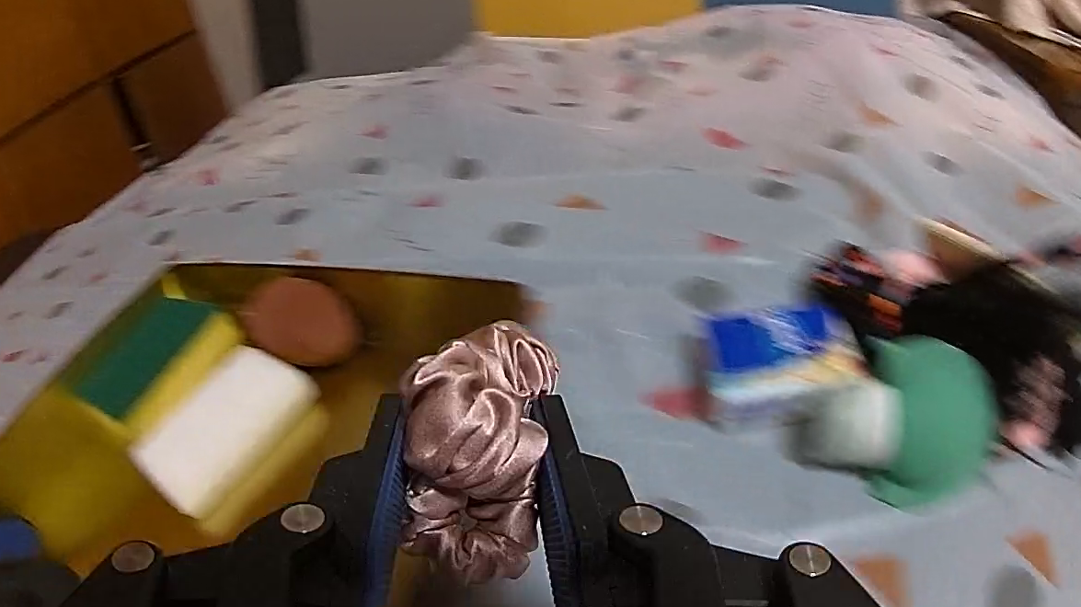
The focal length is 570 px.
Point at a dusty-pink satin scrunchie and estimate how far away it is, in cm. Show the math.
Location: (477, 448)
Opposite edges: (404, 441), (542, 459)
Apparent span = √((542 - 404)² + (459 - 441)²) = 139 px
True span ≈ 2.4 cm
Distance from the camera = focal length · true span / apparent span = 570 · 2.4 / 139 = 9.8 cm
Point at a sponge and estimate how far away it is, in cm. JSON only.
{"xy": [151, 356], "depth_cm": 31.0}
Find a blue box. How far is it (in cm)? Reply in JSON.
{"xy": [776, 365], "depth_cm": 22.8}
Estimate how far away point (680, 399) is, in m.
0.255
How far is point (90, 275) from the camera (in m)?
0.533
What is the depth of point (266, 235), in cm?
49.1
